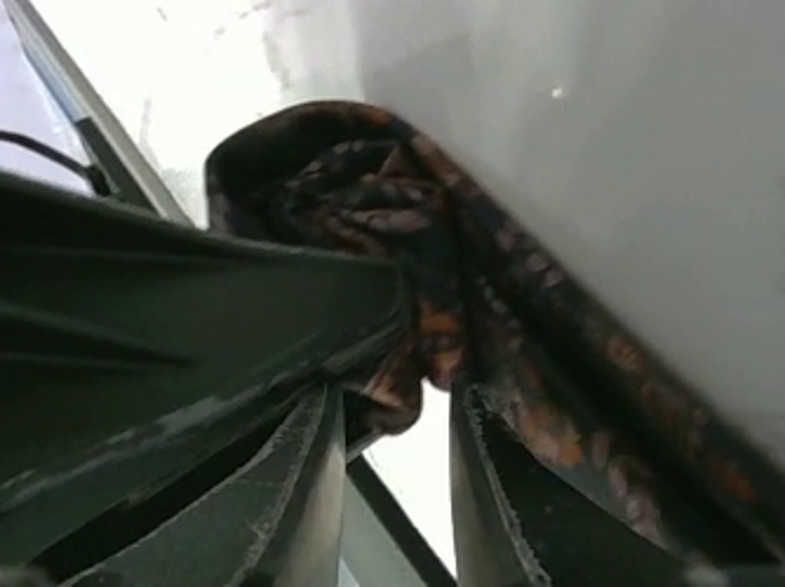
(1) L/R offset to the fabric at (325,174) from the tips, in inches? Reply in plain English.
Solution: 0.5 inches to the left.
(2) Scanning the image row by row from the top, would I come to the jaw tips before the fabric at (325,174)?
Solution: No.
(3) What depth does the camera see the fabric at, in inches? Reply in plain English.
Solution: 6.4 inches, roughly.
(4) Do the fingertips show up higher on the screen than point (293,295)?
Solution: No.
